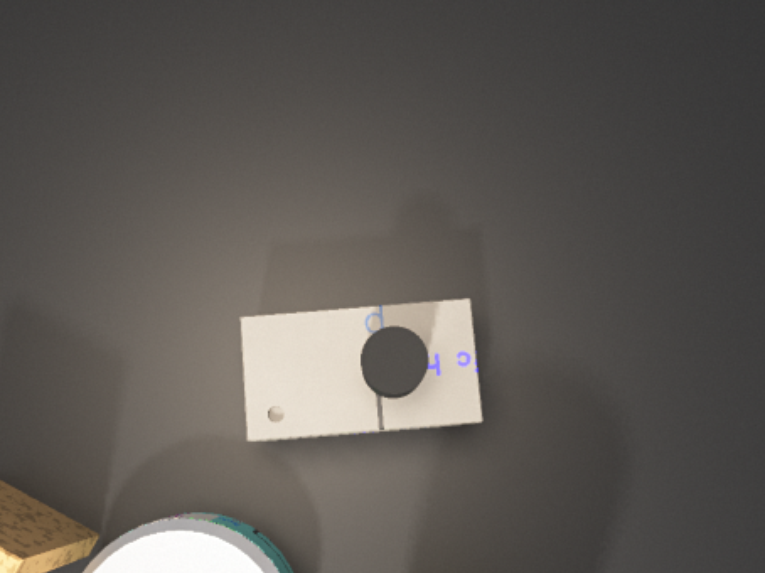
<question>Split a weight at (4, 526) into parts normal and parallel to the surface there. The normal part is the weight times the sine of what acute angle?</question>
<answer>0°</answer>
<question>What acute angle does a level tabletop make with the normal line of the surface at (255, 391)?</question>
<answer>89°</answer>
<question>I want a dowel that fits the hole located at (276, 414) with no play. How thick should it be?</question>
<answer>0.6 cm</answer>
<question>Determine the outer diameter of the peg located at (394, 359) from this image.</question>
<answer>2.3 cm</answer>
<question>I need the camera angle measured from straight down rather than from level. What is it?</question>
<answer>12°</answer>
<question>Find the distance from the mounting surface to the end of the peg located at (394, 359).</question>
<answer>2.6 cm</answer>
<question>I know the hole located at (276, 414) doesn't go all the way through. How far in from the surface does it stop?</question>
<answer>0.3 cm</answer>
